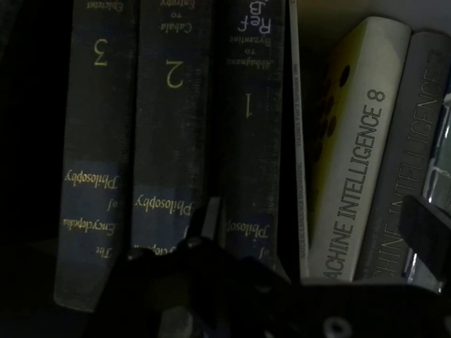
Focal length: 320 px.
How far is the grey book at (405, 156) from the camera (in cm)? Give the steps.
Real size ≈ 3.7 cm
Edge pixels: (384, 152), (429, 162)
Size in pixels = √((429 − 384)² + (162 − 152)²) = 46 px
Depth = focal length × real size ÷ size in pixels = 320 × 3.7 ÷ 46 = 25.7 cm
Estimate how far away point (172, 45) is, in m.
0.19
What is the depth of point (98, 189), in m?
0.19
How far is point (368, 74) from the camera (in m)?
0.27
